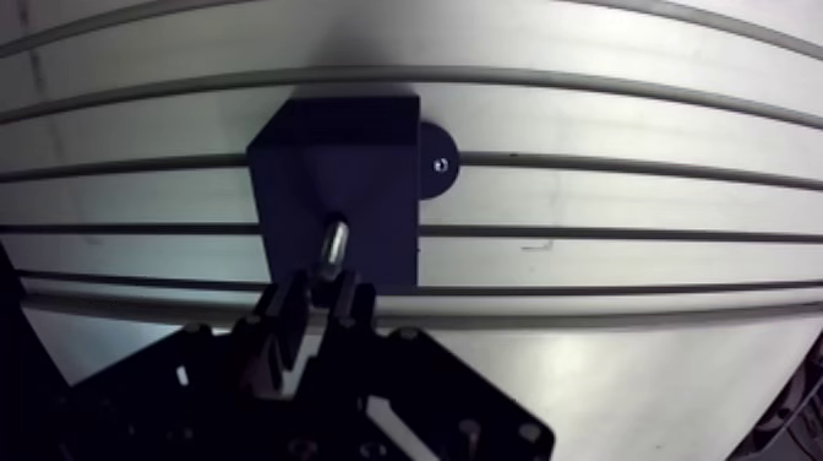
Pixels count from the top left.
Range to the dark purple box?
19.4 centimeters

